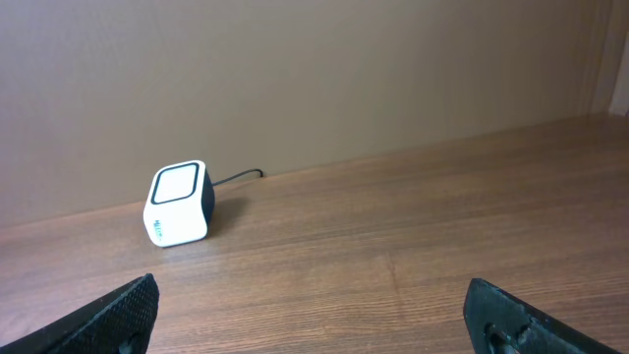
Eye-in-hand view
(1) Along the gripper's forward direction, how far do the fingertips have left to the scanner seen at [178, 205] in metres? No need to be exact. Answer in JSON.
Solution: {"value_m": 0.33}
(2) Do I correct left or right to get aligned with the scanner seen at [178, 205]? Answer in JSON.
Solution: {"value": "left"}
